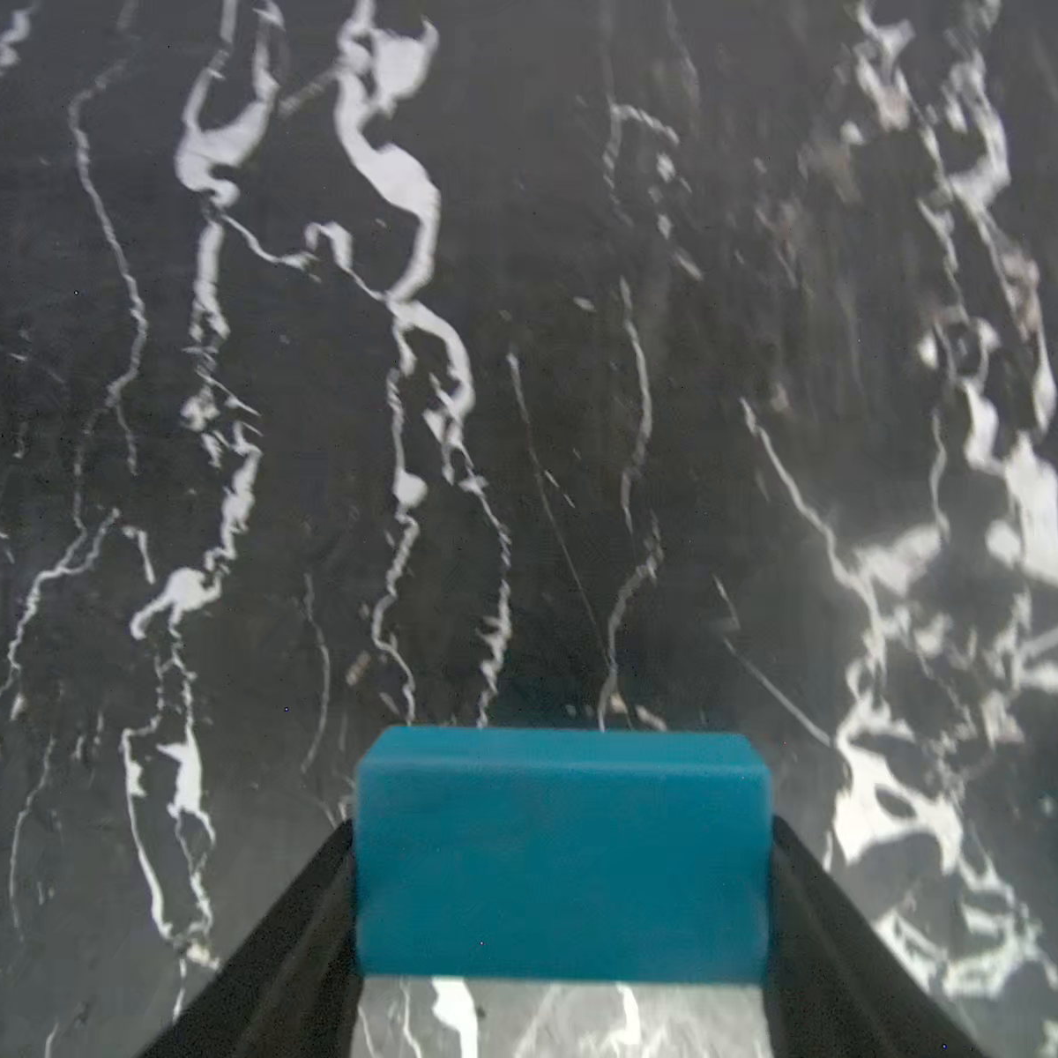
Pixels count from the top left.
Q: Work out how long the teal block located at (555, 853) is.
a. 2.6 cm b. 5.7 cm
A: b
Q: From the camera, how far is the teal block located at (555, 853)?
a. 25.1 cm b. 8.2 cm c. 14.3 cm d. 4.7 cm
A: b
